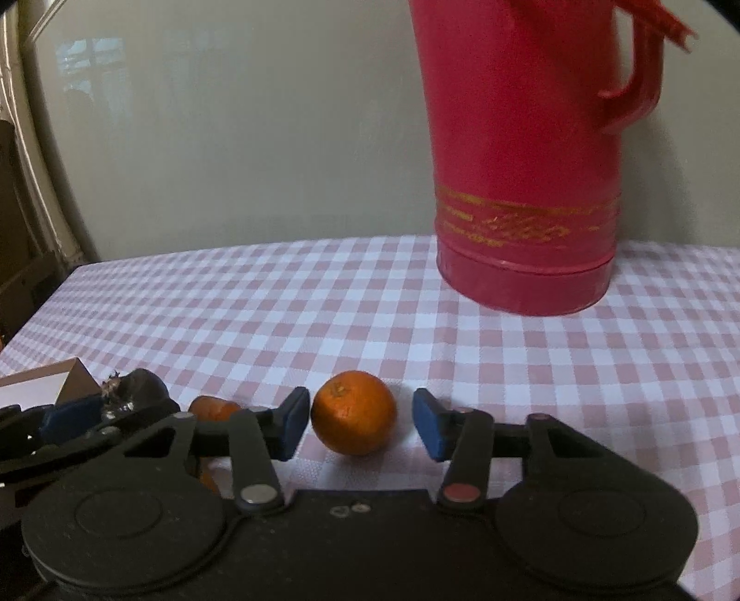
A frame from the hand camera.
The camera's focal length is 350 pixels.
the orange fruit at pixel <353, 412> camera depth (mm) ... 148
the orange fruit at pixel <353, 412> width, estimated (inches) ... 1.5
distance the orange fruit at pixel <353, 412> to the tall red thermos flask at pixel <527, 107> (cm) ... 17.9
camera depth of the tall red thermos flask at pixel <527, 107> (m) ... 0.144
